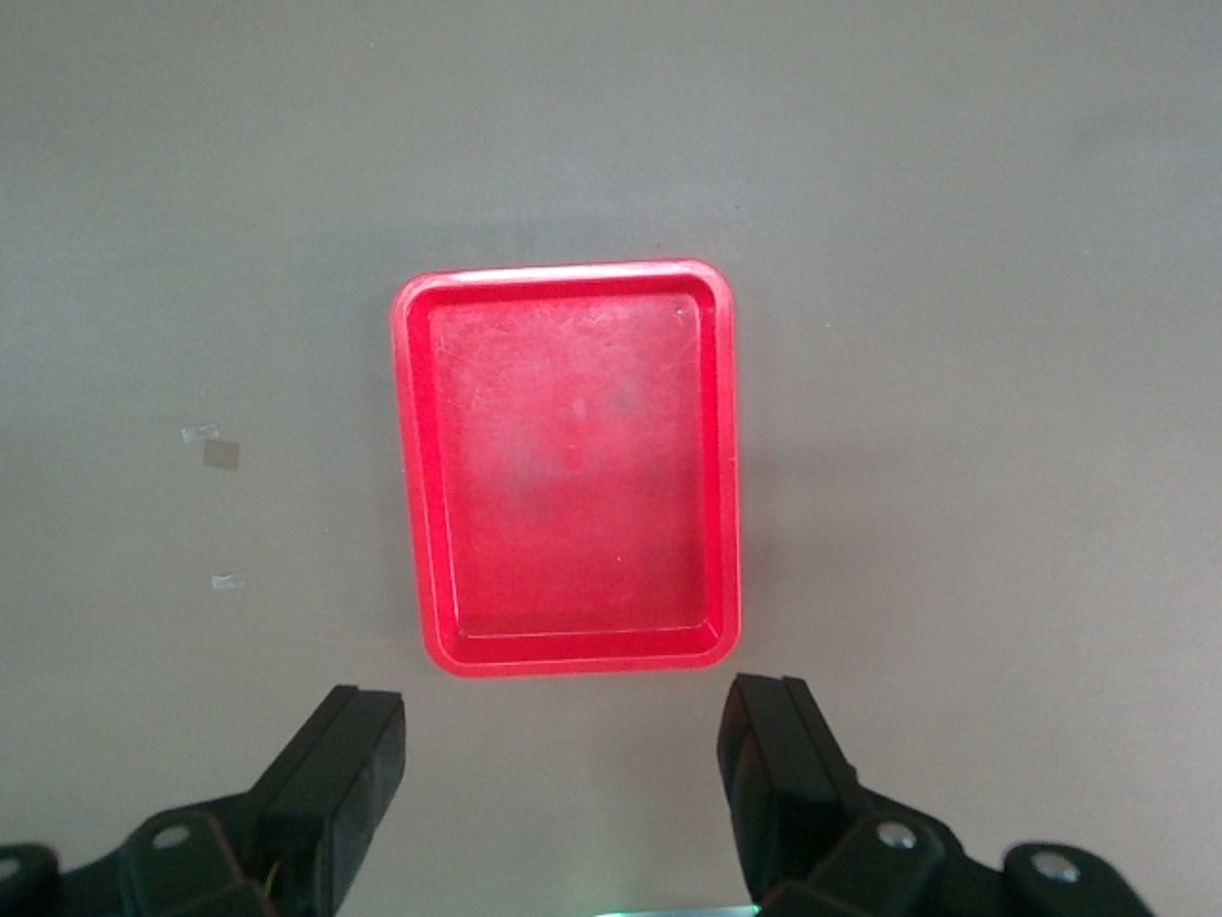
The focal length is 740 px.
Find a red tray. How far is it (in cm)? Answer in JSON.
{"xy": [566, 392], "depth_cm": 60.4}
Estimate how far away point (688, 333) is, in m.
0.594
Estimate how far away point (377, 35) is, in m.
0.559
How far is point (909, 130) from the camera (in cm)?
56.5
